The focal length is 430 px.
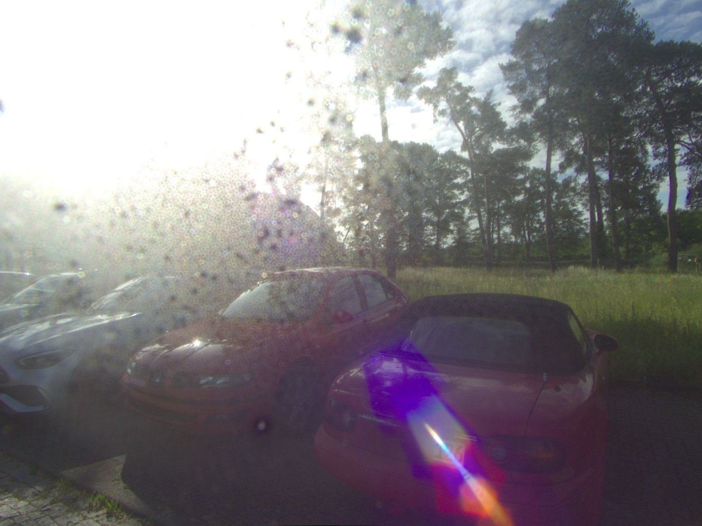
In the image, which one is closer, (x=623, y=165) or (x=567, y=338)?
(x=567, y=338)

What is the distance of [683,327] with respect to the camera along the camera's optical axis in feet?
22.4

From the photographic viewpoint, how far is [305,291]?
224 inches

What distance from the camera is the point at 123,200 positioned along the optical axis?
36.8 ft

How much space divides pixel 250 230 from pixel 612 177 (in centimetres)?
3677

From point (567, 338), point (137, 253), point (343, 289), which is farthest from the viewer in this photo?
point (137, 253)

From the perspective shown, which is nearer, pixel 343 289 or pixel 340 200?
pixel 343 289

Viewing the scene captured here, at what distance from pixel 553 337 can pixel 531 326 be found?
14cm

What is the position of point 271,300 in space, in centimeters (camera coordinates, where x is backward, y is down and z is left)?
(-580, 49, 109)

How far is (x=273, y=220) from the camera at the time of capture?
51.6 feet

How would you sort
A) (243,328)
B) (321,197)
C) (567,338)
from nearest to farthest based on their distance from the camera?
(567,338) < (243,328) < (321,197)

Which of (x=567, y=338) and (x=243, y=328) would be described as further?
(x=243, y=328)

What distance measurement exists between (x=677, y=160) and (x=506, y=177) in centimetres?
1796

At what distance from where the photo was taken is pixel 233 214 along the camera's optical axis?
12.7 meters

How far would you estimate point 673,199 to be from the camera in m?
37.8

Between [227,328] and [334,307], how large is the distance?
1.53 meters

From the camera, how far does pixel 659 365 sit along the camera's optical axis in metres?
5.33

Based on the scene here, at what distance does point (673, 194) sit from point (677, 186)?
0.65 m

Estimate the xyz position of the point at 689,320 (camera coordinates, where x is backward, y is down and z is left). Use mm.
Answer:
(-7429, 908, -5550)

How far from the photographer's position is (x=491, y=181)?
5325cm

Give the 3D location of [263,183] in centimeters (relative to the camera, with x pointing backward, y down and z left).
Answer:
(-1411, -252, 290)

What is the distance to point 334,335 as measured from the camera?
4.33 m

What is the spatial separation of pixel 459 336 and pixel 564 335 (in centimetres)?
136
